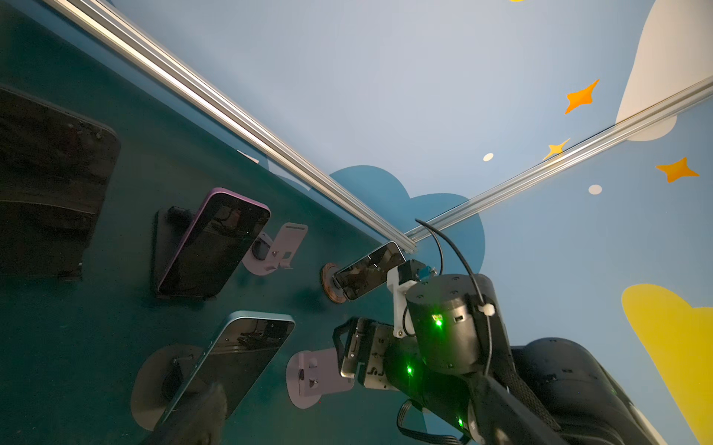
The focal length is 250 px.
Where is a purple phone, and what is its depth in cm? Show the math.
Location: (231, 218)
Edge pixels: (185, 232), (237, 265)
Apparent size = √((237 - 185)² + (265 - 232)²) = 62 px
Physical size ≈ 7.0 cm
Depth = focal length × physical size / apparent size = 250 × 7.0 / 62 = 28.2 cm
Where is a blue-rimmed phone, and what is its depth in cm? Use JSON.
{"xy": [251, 336], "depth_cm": 21.7}
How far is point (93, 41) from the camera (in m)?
0.341
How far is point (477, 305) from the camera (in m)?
0.182
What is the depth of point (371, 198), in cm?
69.2
